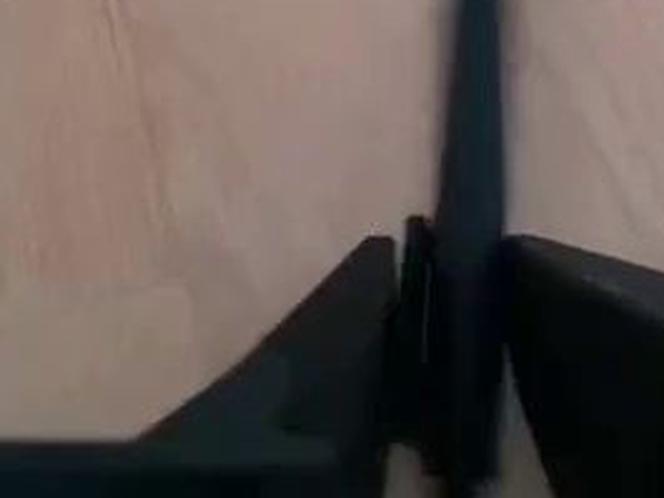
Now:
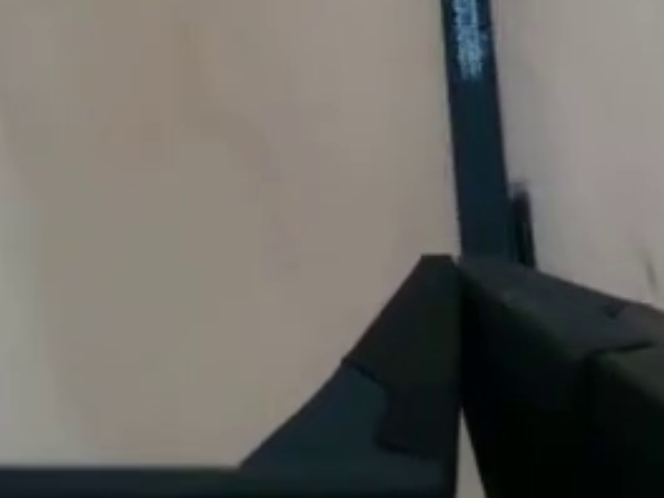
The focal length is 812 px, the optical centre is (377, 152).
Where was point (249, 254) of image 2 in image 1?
hidden
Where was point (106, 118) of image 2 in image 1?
out of view
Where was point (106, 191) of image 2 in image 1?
out of view
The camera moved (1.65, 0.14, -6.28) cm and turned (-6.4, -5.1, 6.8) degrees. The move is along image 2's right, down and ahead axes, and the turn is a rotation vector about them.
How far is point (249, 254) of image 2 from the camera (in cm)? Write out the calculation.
Match in image 1: hidden, so can't triangulate
Depth by eye: about 16.3 cm
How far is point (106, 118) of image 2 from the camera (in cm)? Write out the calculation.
Match in image 1: out of view, so can't triangulate
Depth by eye: about 17.5 cm
